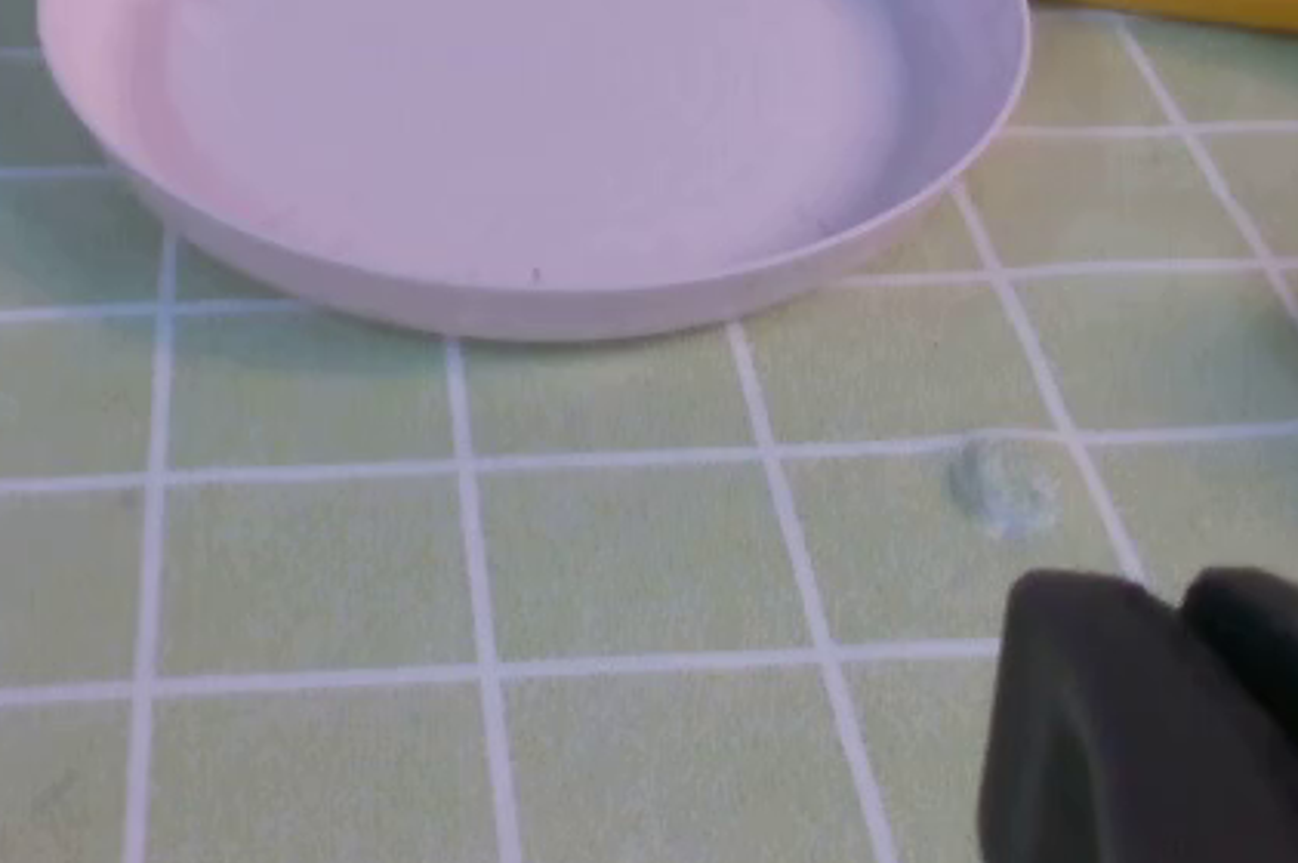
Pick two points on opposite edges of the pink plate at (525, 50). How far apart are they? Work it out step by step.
Real size ≈ 19.0 cm
Edge pixels: (41, 49), (1028, 49)
Size in pixels = 1028 − 41 = 987 px
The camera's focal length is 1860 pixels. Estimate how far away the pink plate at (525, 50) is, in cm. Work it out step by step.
Distance from the camera = focal length × real size ÷ size in pixels = 1860 × 19.0 ÷ 987 = 35.8 cm
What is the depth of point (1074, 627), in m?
0.102
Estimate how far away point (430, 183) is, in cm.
35.9
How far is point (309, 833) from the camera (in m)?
0.254
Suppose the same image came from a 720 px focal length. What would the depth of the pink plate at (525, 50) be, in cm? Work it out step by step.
Distance from the camera = focal length × real size ÷ size in pixels = 720 × 19.0 ÷ 987 = 13.9 cm
